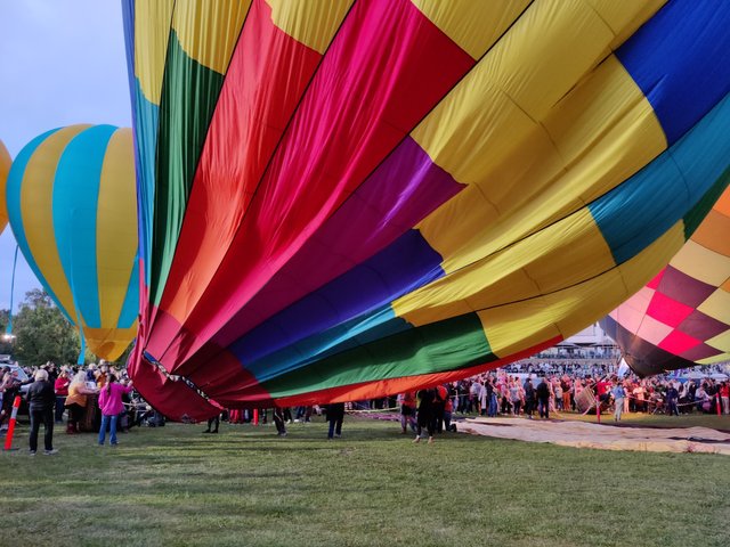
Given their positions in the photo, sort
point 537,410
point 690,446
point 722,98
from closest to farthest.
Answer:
1. point 722,98
2. point 690,446
3. point 537,410

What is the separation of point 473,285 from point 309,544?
267 cm

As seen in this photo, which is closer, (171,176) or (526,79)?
(526,79)

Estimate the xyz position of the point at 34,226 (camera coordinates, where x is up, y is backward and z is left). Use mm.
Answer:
(1229, -15773, 8577)

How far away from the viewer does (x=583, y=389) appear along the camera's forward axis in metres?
20.8

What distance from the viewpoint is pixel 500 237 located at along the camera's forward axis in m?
5.65

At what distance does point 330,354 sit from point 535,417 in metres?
13.3

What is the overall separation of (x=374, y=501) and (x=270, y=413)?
44.4 feet

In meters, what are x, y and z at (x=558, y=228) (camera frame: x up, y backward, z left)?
(0.41, -5.48, -1.74)

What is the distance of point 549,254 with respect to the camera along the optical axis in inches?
217

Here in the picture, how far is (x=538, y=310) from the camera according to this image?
5.93 meters

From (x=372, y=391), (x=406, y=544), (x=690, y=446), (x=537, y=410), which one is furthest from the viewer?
(x=537, y=410)

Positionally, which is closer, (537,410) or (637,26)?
(637,26)

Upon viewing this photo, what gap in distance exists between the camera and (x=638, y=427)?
13.1m

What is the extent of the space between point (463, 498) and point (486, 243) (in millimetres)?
2542

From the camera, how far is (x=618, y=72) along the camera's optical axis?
5117 mm

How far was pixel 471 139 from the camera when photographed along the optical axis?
5.25 m

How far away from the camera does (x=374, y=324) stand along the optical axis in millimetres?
6055

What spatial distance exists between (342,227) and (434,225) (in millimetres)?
864

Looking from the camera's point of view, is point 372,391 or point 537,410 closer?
point 372,391

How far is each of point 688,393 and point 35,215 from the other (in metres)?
21.9

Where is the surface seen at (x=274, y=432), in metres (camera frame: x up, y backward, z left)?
(-3.32, -12.69, 1.89)

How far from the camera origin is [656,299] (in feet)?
40.8
